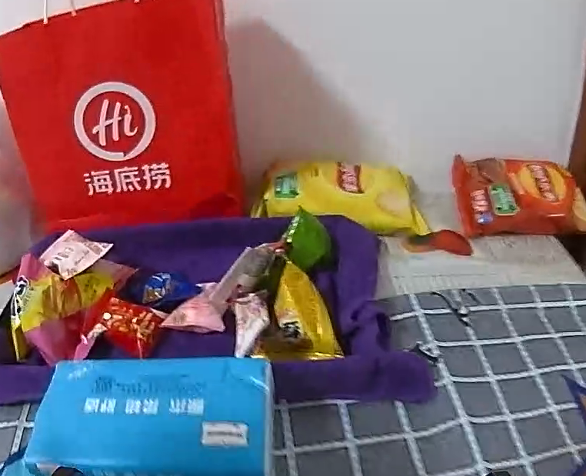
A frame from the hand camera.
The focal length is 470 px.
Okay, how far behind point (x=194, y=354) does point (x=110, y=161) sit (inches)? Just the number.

3.3

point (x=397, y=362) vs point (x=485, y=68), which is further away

point (x=485, y=68)

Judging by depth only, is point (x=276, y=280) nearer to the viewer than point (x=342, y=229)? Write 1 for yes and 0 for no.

1

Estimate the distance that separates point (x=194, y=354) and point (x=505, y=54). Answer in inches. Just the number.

20.1

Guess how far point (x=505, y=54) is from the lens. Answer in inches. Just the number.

21.0

